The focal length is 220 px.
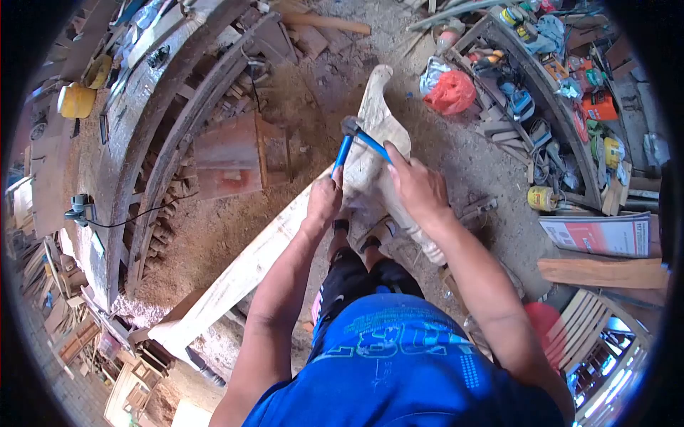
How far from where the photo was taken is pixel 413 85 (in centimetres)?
98.6

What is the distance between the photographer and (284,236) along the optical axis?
23.06 inches

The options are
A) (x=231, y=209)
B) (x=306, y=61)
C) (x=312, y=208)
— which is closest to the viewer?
(x=312, y=208)

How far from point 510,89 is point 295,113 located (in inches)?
46.44

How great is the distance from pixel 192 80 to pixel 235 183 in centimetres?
69.8

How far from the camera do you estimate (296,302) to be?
1.236ft

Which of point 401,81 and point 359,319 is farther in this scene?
point 401,81

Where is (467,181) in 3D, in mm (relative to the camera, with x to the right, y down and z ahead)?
(737, -205, 1126)

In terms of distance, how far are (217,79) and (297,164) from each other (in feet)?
2.068

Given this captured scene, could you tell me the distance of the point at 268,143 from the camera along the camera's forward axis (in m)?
1.124

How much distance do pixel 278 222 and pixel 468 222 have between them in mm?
1131

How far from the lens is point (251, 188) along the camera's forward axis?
28.63 inches

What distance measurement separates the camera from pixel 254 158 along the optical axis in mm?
696

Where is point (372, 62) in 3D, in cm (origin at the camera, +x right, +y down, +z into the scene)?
(17.1, -85.7, 98.6)

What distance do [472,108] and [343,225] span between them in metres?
1.007

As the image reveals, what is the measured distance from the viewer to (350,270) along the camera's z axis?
665 mm

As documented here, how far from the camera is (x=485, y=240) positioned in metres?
1.208

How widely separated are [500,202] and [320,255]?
1211 millimetres

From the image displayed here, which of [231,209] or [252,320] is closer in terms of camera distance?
[252,320]

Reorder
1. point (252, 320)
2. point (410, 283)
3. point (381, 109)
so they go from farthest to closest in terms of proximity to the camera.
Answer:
point (410, 283)
point (381, 109)
point (252, 320)

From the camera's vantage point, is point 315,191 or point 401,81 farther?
point 401,81

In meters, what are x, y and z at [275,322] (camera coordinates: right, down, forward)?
(-0.110, 0.177, 0.326)

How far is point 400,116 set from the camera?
1.057 meters
